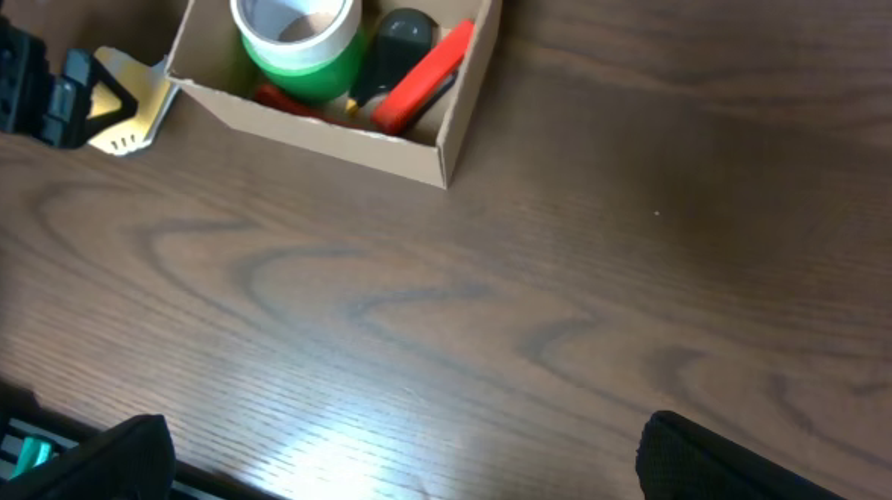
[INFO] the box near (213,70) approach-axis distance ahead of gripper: 31.7 cm.
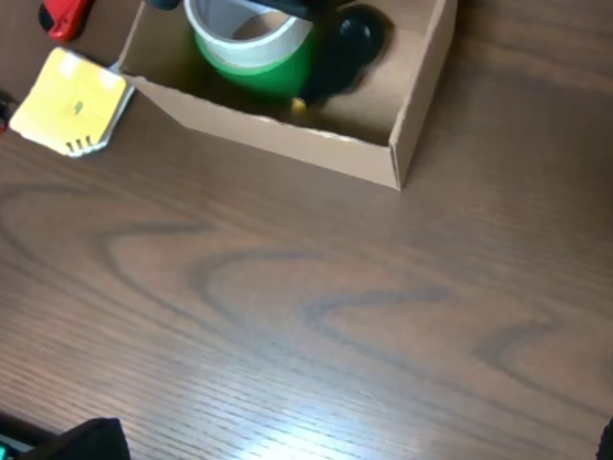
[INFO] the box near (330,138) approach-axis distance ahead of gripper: 23.7 cm.
